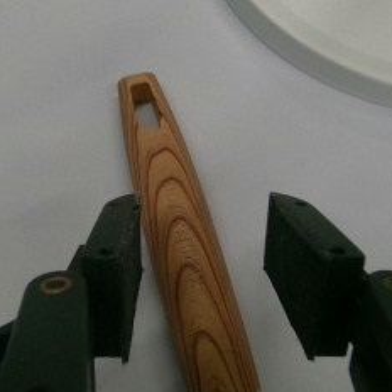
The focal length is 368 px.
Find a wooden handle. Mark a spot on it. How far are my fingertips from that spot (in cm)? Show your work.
Where the fingertips would meet: at (197, 227), depth ≈ 11.4 cm
Wooden handle: at (179, 254), depth ≈ 11.5 cm
Ahead = object depth - fingertip depth = 11.5 - 11.4 = 0.1 cm
Right of the fingertips ≈ -0.5 cm
Down from the fingertips ≈ 0.9 cm
Straight-line distance = √(ahead² + right² + down²) = √(0.1² + (-0.5)² + 0.9²) = 1.0 cm
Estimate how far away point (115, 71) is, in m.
0.16
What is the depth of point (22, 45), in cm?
16.3
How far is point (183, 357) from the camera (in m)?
0.11
